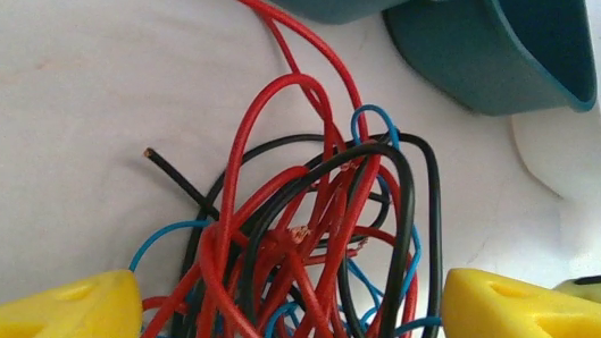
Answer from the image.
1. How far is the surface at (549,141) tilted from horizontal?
79 degrees.
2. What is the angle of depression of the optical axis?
46 degrees.
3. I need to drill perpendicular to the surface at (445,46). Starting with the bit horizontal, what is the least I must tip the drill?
11 degrees.
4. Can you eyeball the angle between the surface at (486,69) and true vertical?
10 degrees.
